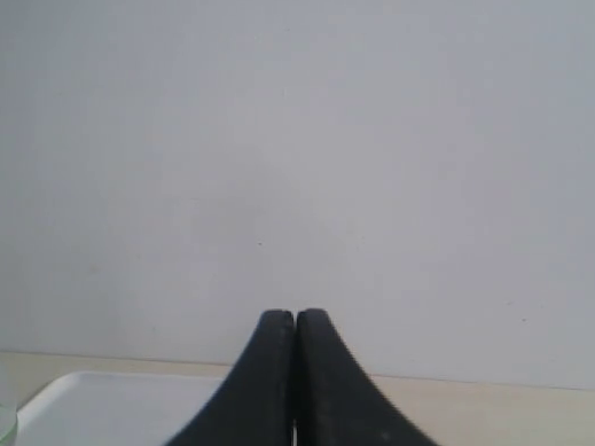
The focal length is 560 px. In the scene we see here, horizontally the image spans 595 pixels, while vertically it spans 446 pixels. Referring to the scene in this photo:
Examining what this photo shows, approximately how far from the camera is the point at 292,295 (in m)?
0.692

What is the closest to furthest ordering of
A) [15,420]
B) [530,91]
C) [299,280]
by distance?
[15,420], [530,91], [299,280]

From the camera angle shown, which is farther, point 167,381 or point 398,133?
point 167,381

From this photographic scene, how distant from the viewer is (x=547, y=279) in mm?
628

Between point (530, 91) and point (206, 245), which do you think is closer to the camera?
point (530, 91)

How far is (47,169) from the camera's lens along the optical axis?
0.704 meters

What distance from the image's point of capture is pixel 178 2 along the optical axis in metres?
0.612

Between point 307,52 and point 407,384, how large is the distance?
39.9 centimetres

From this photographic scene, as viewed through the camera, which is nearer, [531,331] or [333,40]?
[333,40]

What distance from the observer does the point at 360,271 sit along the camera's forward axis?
66.6cm

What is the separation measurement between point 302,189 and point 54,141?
0.313 meters

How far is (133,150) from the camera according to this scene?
2.213 feet

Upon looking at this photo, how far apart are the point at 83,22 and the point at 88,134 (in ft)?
0.427

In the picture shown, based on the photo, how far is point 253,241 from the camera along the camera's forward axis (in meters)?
0.680

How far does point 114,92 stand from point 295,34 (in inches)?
8.91

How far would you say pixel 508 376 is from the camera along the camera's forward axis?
671mm

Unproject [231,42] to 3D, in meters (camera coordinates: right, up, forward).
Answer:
(-0.073, 0.199, 0.614)

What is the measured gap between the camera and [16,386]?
27.67 inches

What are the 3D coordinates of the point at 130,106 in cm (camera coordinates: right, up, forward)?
(-19.7, 13.8, 65.9)

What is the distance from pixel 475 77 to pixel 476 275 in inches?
8.59

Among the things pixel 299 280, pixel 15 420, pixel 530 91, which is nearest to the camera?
pixel 15 420

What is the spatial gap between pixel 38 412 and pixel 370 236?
42.1 centimetres

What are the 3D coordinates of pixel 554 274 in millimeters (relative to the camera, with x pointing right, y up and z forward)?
(278, -55, 625)
